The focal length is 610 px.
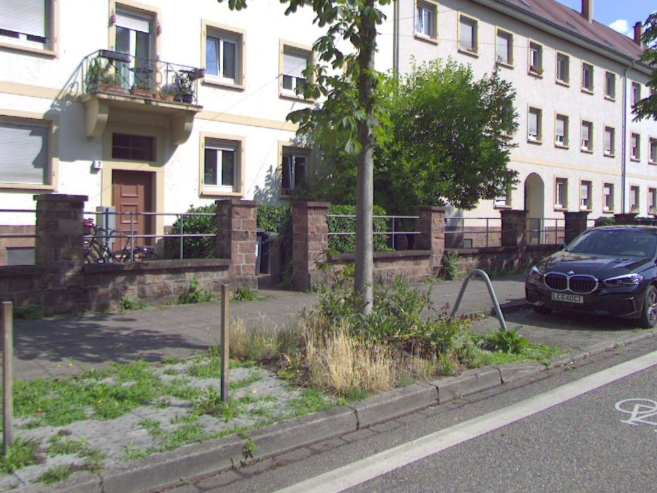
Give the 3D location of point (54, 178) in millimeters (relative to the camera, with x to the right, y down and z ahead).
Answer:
(-6337, -1513, 13667)

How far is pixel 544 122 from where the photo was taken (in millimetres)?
28786

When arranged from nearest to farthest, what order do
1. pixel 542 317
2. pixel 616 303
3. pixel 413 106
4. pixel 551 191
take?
pixel 616 303, pixel 542 317, pixel 413 106, pixel 551 191

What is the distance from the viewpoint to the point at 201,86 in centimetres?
1619

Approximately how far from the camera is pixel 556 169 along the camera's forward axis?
29714 millimetres

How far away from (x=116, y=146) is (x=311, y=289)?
30.3ft

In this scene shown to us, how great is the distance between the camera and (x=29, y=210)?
793 cm

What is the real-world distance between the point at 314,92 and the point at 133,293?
14.3 ft

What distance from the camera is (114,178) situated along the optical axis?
14.9 metres

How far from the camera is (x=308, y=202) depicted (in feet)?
35.9

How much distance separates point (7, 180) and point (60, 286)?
6.48 m

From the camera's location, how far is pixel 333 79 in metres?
5.67

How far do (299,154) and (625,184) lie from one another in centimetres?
2408

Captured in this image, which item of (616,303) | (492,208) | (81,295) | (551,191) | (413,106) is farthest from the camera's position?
(551,191)

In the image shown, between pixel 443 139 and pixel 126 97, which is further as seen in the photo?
pixel 443 139

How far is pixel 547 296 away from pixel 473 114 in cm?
974

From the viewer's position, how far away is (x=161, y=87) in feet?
50.1

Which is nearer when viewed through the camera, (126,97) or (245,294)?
(245,294)

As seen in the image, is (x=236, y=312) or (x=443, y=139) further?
(x=443, y=139)

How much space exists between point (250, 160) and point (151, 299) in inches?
357

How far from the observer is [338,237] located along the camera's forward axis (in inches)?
481

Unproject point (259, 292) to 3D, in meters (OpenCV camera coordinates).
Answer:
(-1.23, 0.77, 10.70)

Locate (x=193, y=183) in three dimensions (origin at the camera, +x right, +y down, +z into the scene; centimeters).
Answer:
(-367, -164, 1615)
